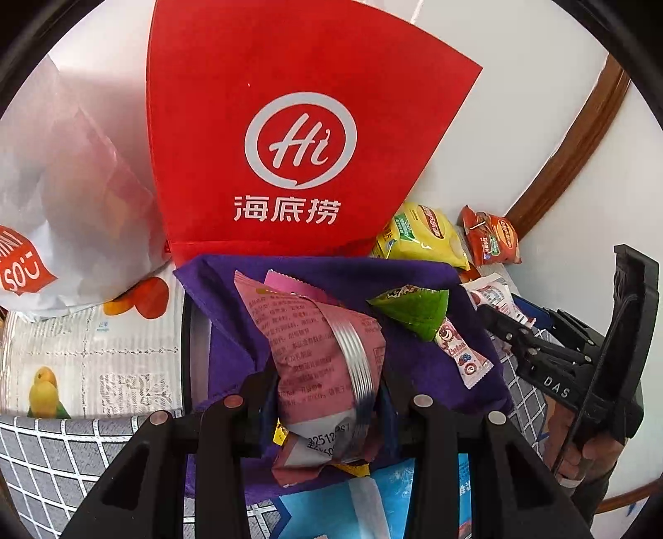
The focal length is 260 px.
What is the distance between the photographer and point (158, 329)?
208mm

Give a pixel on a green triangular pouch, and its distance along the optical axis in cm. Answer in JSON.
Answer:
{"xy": [414, 308], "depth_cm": 26.4}

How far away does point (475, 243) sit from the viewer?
1.398 ft

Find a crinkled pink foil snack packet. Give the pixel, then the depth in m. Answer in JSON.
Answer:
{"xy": [318, 352], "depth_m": 0.093}

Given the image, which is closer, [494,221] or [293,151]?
[293,151]

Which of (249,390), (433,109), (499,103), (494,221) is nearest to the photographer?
(249,390)

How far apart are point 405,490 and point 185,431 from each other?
160 millimetres

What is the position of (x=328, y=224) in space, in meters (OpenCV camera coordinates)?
(0.002, -0.062, 0.241)

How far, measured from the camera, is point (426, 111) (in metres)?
0.151

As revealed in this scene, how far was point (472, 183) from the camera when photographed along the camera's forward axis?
39.6cm

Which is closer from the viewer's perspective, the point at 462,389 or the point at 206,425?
the point at 206,425

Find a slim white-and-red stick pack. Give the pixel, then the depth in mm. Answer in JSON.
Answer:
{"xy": [462, 356], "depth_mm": 254}

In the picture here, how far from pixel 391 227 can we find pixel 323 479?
29.1cm

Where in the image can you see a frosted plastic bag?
(62,174)

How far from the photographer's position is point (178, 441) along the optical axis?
2.43 inches

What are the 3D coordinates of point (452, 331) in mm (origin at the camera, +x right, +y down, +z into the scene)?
(149, 50, 272)

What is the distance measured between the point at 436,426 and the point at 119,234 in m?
0.254

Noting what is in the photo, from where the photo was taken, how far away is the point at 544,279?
18.04 inches

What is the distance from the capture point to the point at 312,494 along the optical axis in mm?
164

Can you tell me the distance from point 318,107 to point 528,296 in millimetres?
654

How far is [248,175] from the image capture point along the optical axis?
0.177m
